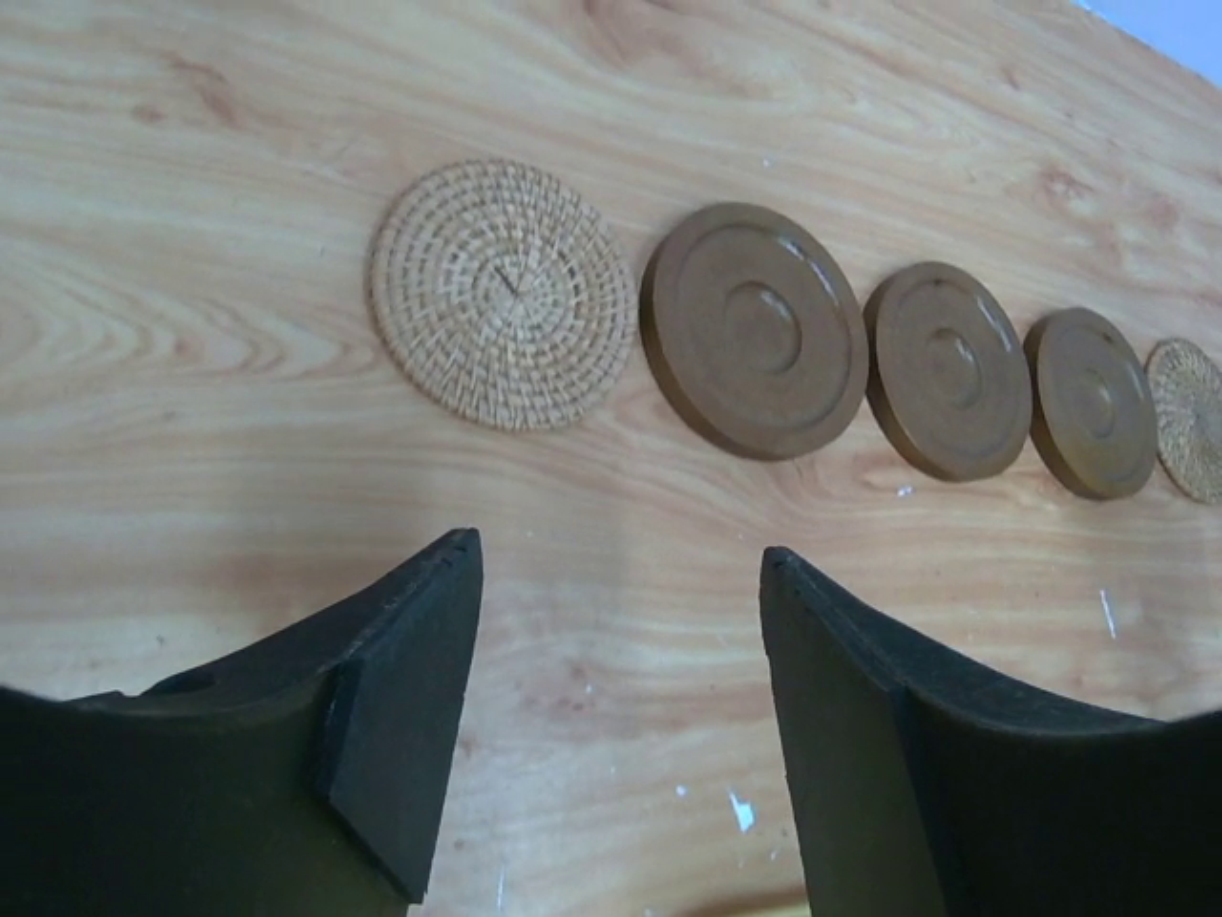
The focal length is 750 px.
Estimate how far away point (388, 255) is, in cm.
24.5
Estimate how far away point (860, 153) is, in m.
0.37
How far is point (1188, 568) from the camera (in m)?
0.44
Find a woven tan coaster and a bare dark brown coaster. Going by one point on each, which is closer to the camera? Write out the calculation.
Woven tan coaster: at (503, 297), depth ≈ 26.1 cm
Bare dark brown coaster: at (1093, 425), depth ≈ 40.9 cm
Comparison: 26.1 < 40.9
Answer: woven tan coaster
